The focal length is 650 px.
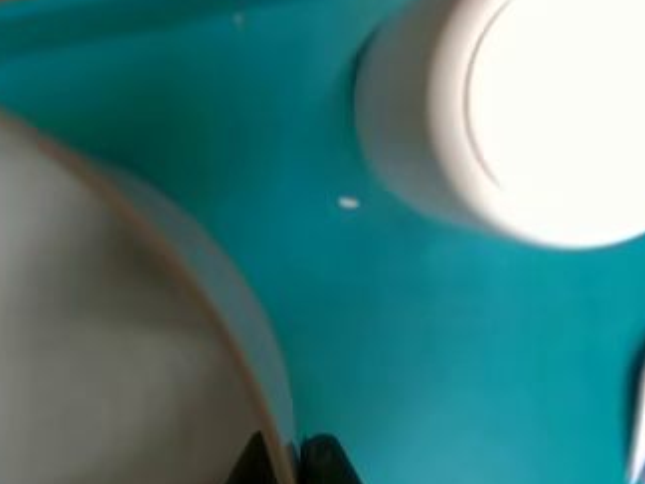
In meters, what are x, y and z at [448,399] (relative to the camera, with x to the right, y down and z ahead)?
(0.042, 0.052, 0.218)

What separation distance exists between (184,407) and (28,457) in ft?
0.109

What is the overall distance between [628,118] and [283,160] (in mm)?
109

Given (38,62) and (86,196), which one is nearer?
(86,196)

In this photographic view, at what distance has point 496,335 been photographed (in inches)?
8.36

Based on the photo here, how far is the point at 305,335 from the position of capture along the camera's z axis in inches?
8.41

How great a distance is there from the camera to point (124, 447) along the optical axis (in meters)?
0.124

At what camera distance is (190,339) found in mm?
121

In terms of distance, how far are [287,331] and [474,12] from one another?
0.128m

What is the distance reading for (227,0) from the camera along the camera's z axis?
18.7 centimetres

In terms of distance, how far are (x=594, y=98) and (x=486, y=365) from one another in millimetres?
121

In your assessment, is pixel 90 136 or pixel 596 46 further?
pixel 90 136

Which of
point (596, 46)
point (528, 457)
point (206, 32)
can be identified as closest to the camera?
point (596, 46)

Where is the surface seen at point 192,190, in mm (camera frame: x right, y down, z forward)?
(-42, -16, 203)

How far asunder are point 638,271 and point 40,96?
195mm

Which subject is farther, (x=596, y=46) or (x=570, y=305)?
(x=570, y=305)

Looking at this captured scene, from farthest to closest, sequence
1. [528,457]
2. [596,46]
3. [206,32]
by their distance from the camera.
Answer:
[528,457], [206,32], [596,46]

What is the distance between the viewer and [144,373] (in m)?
0.122

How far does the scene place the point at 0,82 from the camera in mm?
197

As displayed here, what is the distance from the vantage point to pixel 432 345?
214 mm

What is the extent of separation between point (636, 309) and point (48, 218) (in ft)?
0.584

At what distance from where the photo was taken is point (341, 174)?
20.2 cm

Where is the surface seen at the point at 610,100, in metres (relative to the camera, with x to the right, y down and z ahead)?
(0.050, -0.025, 0.114)
